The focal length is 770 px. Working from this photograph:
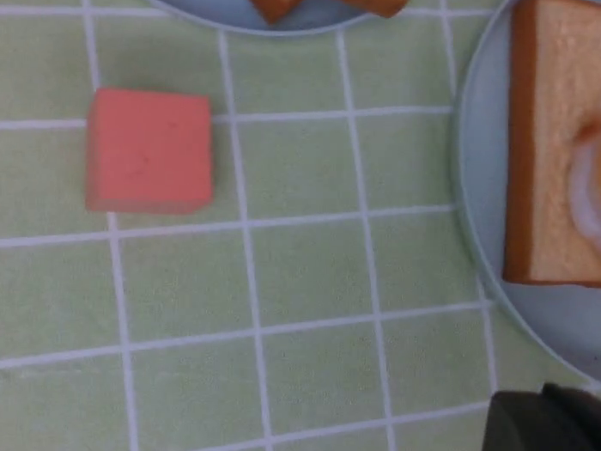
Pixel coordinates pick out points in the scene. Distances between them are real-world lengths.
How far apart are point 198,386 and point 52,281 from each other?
0.201 feet

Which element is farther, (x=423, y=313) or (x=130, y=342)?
(x=423, y=313)

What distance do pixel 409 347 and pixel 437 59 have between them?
0.390ft

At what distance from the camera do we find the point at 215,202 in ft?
0.915

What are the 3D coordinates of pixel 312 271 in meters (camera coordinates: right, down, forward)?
(0.005, 0.017, 0.288)

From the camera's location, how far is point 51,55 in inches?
10.53

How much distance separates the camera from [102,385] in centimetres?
25.1

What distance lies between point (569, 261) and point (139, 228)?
164 millimetres

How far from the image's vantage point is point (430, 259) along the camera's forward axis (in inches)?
12.13

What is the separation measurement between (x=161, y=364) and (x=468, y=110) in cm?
16.3

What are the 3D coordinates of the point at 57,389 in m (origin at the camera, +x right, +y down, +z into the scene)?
(-0.079, 0.053, 0.246)

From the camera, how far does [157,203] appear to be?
0.241 metres

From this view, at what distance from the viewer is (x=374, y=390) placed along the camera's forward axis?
0.289 metres

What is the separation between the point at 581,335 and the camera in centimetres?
32.9

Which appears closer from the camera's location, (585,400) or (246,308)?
(585,400)

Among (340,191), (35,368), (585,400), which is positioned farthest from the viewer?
(340,191)

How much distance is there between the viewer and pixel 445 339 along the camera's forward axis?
30.5 cm

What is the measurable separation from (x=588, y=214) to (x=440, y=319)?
0.070m

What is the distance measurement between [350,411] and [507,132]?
133mm

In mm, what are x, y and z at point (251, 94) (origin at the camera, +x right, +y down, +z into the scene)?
(-19, -49, 293)

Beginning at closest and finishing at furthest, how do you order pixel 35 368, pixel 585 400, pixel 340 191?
pixel 585 400
pixel 35 368
pixel 340 191

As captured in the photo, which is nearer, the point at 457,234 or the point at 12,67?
the point at 12,67

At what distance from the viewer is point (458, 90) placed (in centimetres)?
32.5
